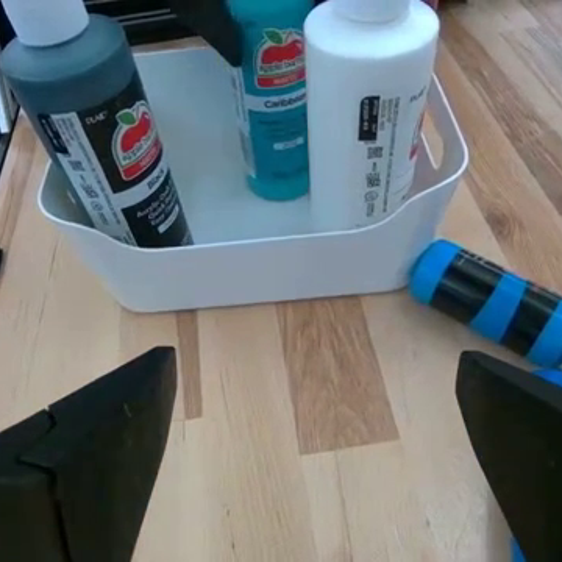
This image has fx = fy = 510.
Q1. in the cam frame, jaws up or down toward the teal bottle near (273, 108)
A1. Move up in the image.

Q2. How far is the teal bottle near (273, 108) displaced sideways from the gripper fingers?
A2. Best guess: 10 mm to the left.

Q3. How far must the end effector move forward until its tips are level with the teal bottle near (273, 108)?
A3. About 185 mm, forward only.

